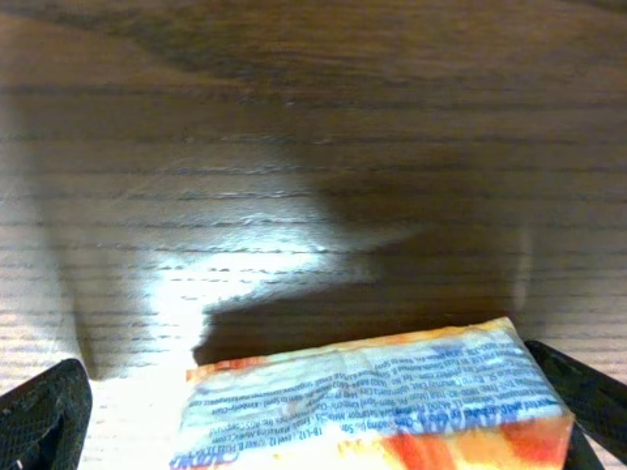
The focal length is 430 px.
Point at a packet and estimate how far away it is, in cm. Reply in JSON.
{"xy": [435, 398], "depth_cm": 7.7}
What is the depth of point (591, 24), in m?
0.069
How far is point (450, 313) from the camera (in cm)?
9.4
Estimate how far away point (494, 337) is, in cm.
8.9
